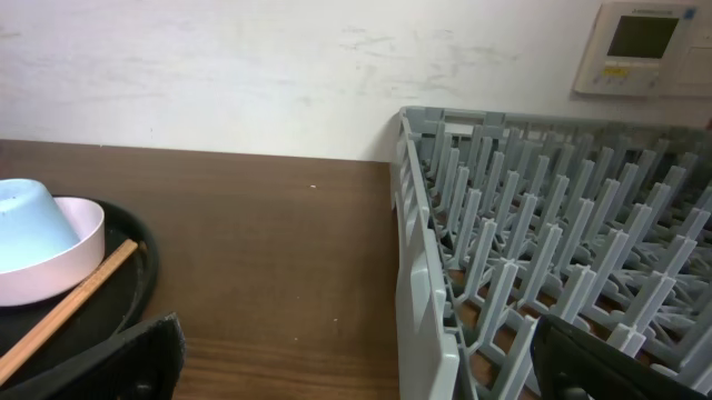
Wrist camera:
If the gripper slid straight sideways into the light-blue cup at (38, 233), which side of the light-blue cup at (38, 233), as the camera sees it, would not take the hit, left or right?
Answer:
left
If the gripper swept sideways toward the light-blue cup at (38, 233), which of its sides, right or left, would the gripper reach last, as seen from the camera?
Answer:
left
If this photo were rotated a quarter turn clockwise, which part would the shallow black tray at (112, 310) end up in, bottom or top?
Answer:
top
